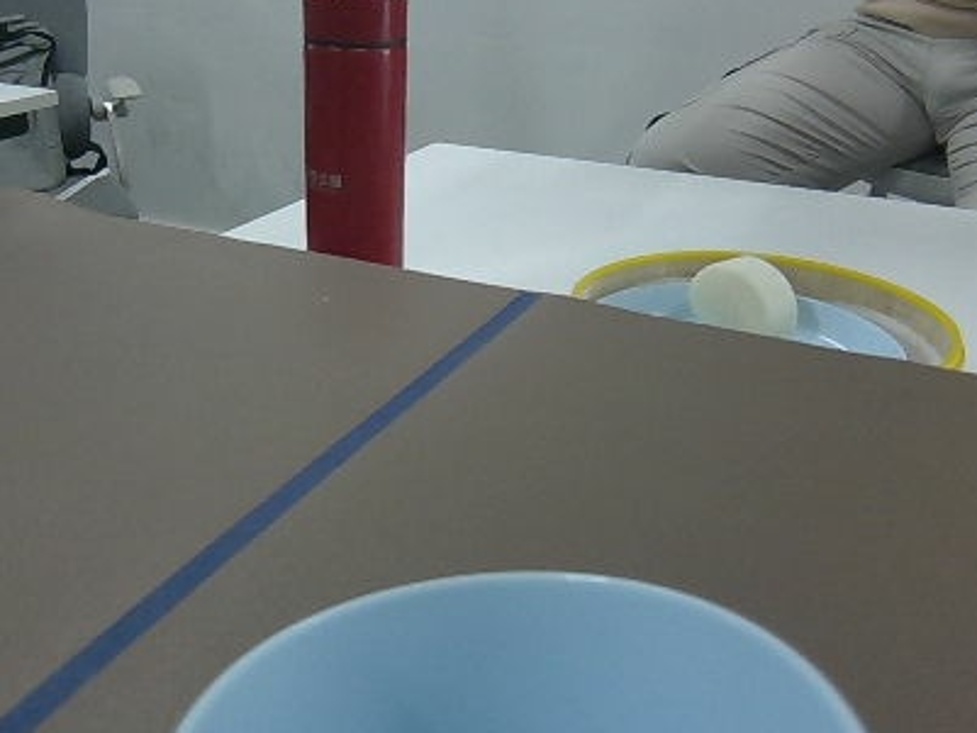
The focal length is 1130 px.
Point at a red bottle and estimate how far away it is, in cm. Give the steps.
Location: (356, 25)
Opposite edges: (305, 126), (403, 126)
Size in pixels = 403 − 305 = 98 px
Real size ≈ 6.0 cm
Depth = focal length × real size ÷ size in pixels = 1130 × 6.0 ÷ 98 = 69.2 cm
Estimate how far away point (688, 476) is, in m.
0.393
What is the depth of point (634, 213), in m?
1.057
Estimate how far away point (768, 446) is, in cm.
41.4
